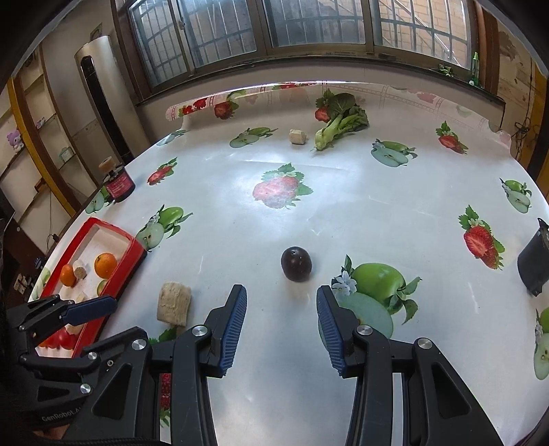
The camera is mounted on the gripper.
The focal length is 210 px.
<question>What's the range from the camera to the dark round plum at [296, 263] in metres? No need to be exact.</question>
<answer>0.16 meters</answer>
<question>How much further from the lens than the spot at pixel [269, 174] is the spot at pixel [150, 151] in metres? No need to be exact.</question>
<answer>0.17 meters</answer>
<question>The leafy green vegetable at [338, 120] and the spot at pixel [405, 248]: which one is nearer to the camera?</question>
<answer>the spot at pixel [405, 248]</answer>
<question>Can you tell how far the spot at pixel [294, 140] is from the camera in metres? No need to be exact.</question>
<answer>0.33 meters</answer>
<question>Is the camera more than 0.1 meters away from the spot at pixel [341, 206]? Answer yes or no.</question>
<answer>yes</answer>
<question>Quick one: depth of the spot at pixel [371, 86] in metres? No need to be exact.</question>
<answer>0.31 meters</answer>
